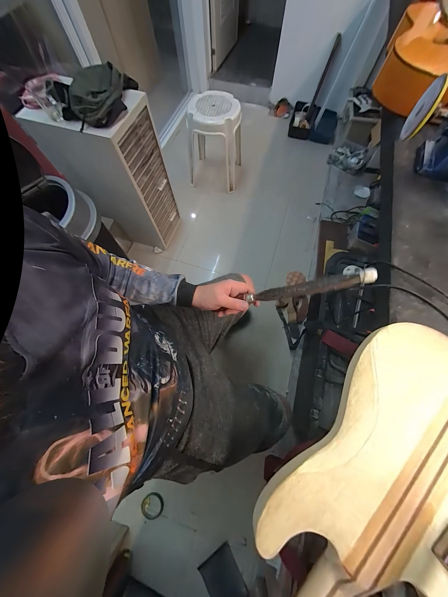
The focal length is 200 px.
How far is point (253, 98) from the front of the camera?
6.238ft

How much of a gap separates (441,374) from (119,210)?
139.4 cm

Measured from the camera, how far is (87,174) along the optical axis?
953 mm

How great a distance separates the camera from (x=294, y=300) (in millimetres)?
1188

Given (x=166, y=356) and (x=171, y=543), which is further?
(x=171, y=543)

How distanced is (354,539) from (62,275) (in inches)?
20.06

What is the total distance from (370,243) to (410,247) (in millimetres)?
880

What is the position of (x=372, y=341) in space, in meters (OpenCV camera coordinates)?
(0.266, 0.078, 0.362)

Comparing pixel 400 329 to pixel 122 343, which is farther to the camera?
pixel 400 329

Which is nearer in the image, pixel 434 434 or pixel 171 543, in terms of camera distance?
pixel 434 434

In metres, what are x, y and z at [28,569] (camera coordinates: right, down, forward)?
(-0.154, 0.213, 0.158)

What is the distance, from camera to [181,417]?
0.402 m

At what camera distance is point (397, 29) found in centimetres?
77.3

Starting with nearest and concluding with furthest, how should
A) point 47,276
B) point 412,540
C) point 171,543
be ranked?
1. point 47,276
2. point 412,540
3. point 171,543

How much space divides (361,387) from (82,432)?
0.404 m

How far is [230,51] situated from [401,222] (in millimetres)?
2196

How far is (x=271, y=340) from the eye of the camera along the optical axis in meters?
1.151

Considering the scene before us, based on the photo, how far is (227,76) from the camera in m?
1.819

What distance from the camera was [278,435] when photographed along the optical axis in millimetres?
582

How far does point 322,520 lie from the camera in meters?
0.280

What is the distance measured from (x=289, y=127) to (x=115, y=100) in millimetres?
1710

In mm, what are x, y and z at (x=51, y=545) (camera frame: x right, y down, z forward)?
(-146, 209, 171)

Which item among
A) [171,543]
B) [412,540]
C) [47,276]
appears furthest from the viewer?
[171,543]
